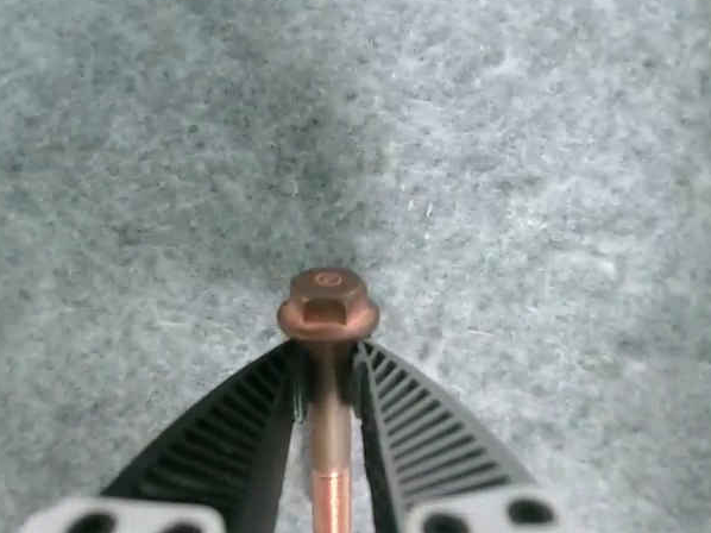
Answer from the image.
For the copper bolt seen at (329, 340) and pixel (498, 300), whose distance to the camera is larger? Answer in a sentence. Pixel (498, 300) lies farther out.
Measure pixel (81, 299) to pixel (304, 494), straight line. Answer in a sentence. It comes to 7.9 cm.
distance from camera to pixel (75, 387)? Tell me briefly. 14.1 cm or so.
depth from camera for pixel (81, 299)
Answer in a sentence. Pixel (81, 299) sits about 14.0 cm away.
what is distance between the copper bolt seen at (329, 340) and pixel (75, 387)
Tell me briefly. 7.4 cm or so.
